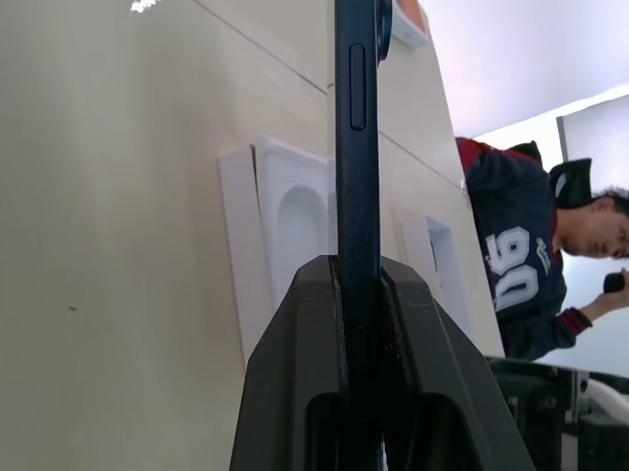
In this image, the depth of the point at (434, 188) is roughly 568 mm.
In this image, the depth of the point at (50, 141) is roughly 139 mm.
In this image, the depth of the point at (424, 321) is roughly 67 mm.
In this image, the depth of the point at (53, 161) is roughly 138 mm.
